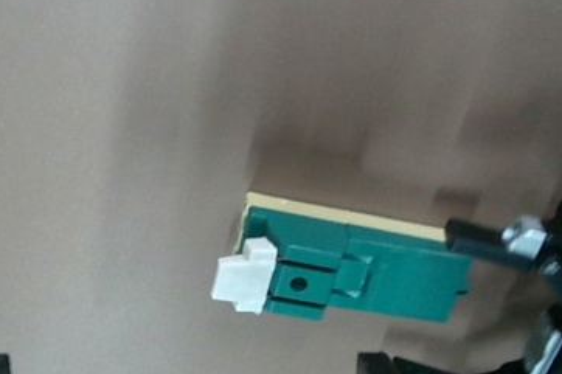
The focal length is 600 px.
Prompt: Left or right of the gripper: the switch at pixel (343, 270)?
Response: Right.

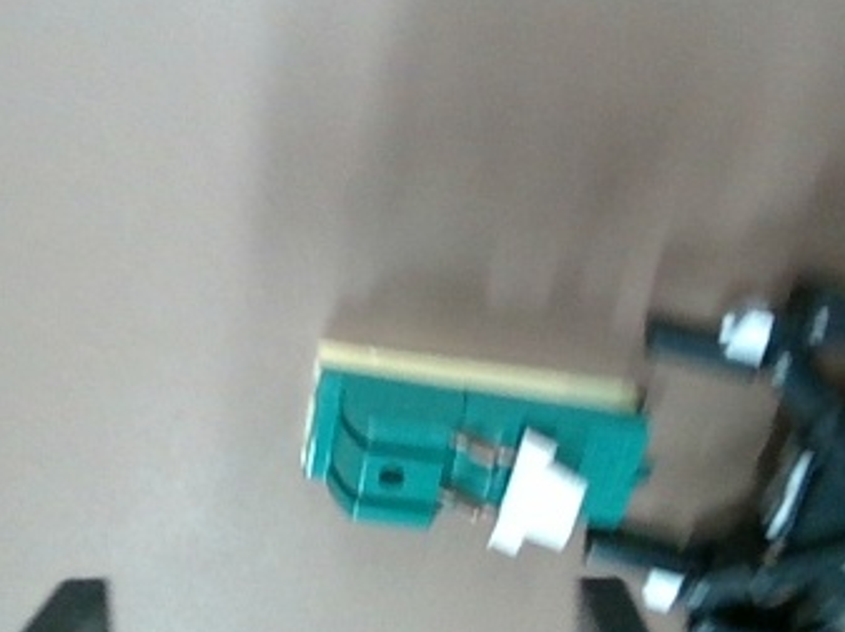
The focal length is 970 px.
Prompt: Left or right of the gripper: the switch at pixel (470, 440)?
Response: Right.

